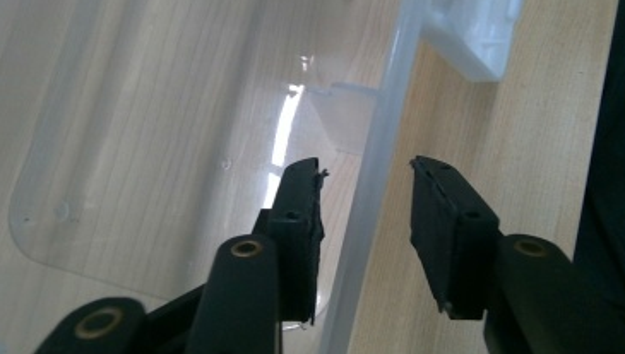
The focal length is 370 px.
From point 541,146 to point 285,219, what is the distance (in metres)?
0.154

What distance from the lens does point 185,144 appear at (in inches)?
7.72

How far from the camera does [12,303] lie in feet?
0.649

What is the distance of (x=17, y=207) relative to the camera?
20.4 cm

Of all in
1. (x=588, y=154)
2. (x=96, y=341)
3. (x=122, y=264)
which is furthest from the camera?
(x=122, y=264)

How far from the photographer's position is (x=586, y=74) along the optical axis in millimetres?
174

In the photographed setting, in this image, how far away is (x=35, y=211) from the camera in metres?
0.202

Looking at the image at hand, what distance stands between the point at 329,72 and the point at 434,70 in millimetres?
53

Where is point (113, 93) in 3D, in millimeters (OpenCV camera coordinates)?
(-107, -45, 203)

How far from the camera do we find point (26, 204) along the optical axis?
203mm

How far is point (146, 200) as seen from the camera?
19.6 centimetres

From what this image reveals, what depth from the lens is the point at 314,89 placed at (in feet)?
0.625

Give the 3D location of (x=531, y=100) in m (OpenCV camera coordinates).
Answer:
(0.108, -0.038, 0.176)

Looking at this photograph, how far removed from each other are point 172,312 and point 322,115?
0.446ft

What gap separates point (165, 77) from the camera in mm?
201

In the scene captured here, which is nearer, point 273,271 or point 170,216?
point 273,271

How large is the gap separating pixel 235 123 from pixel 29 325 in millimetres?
146

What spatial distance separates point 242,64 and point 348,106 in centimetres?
6.1

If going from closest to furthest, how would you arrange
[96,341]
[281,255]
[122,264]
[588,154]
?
[96,341] → [281,255] → [588,154] → [122,264]

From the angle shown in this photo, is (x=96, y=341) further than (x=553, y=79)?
No

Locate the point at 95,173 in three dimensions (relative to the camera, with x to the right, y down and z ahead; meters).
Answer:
(-0.114, -0.002, 0.200)

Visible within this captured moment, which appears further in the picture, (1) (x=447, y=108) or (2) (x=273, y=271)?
(1) (x=447, y=108)
